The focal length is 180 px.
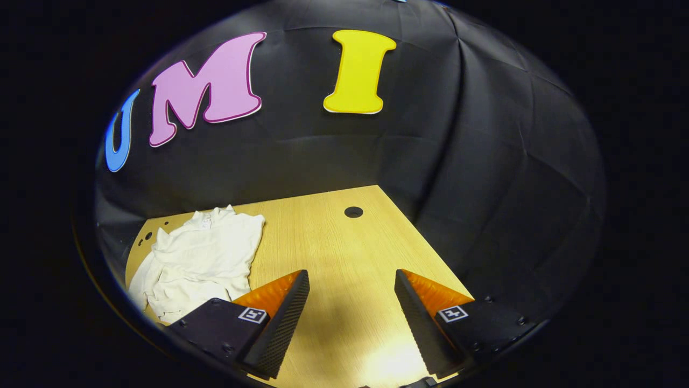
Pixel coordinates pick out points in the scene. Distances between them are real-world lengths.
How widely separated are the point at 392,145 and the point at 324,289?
501 mm

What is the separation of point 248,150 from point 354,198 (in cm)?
36.7

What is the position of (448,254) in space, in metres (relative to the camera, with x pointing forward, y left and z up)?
(0.618, -0.449, -0.276)

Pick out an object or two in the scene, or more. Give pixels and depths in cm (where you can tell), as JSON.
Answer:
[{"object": "garment", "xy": [202, 258]}, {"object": "tabletop", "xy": [333, 254], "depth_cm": 37.1}]

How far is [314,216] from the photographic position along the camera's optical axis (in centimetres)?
49.1

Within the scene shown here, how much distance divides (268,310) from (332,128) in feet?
1.53

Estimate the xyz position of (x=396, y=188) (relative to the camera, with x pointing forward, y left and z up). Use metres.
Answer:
(0.634, -0.194, 0.042)

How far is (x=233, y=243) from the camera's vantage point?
1.202 feet

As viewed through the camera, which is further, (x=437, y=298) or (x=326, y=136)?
(x=326, y=136)

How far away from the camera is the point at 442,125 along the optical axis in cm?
48.4

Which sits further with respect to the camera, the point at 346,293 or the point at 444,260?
the point at 444,260

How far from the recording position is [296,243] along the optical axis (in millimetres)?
400

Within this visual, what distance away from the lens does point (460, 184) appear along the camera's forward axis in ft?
1.64

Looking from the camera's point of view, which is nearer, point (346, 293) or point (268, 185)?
point (346, 293)

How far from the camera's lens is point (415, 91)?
0.41 m

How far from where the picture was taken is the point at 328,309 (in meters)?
0.25

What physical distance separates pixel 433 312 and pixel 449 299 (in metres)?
0.02

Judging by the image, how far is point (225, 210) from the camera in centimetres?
47.4
